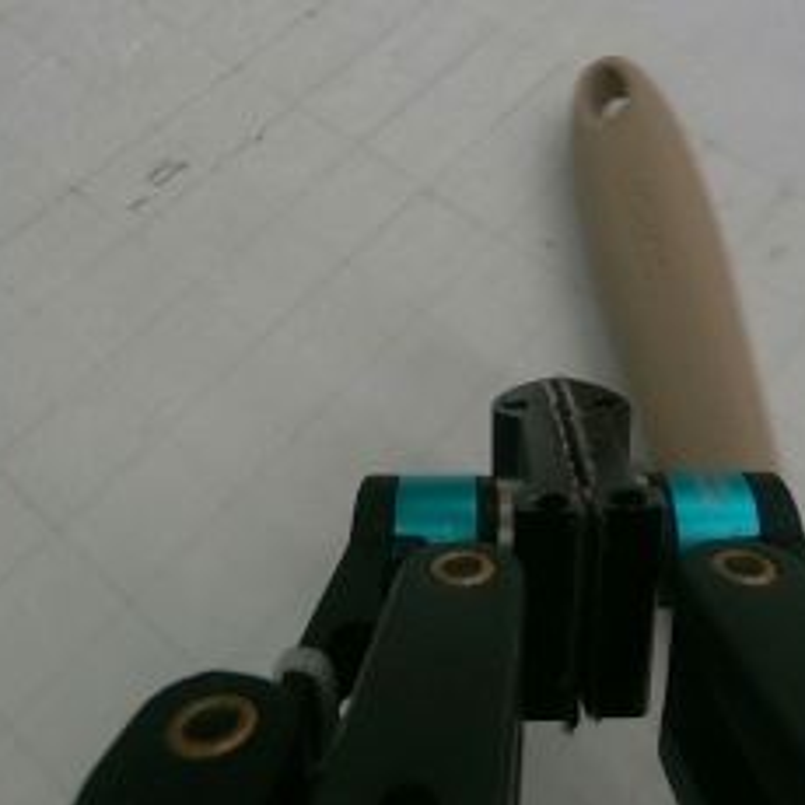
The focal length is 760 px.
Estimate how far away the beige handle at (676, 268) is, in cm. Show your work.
Real size ≈ 2.6 cm
Endpoints: (595, 292), (726, 254)
Size in pixels = √((726 - 595)² + (292 - 254)²) = 136 px
Depth = focal length × real size / size in pixels = 760 × 2.6 / 136 = 14.5 cm
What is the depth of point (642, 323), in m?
0.138
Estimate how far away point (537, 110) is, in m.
0.168
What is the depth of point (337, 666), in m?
0.067
